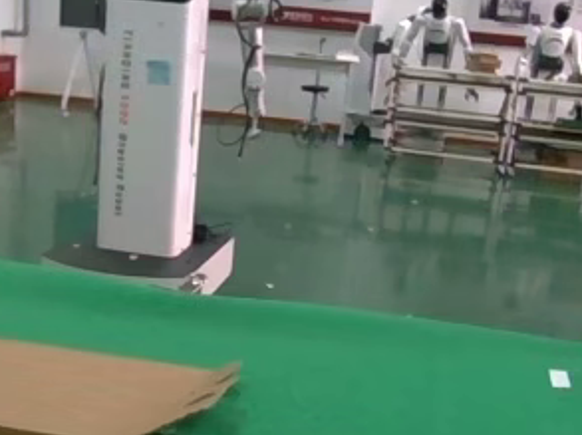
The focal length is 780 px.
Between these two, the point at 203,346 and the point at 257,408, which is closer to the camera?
the point at 257,408

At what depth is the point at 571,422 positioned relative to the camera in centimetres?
61.5

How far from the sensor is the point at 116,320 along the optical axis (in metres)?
0.747

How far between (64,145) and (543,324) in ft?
12.837

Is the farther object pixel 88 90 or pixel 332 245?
pixel 88 90

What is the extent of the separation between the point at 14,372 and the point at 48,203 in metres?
3.880

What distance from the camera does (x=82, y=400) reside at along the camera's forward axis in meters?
0.534

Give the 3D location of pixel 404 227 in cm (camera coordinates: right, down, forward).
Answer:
(63.2, 5.8, 437.8)

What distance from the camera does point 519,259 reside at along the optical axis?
3978 mm

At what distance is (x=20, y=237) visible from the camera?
146.34 inches

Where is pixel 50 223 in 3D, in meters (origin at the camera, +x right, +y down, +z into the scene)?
(-1.234, 0.032, 3.976)

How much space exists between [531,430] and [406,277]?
297.4 cm

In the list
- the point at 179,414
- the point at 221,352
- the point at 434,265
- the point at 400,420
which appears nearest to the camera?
the point at 179,414

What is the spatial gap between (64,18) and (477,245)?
14.393ft

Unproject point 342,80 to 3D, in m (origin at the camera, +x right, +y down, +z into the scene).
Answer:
(0.441, -1.171, 6.749)

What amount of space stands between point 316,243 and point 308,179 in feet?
4.466

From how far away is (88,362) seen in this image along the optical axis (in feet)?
2.088

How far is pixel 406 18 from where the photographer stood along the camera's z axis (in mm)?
6483

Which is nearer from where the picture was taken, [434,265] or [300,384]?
[300,384]

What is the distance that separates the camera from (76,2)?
22.001 feet

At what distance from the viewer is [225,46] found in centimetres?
642.8

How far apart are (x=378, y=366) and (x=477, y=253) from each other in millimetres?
3462

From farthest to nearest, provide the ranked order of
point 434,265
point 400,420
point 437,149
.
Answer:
point 437,149 → point 434,265 → point 400,420
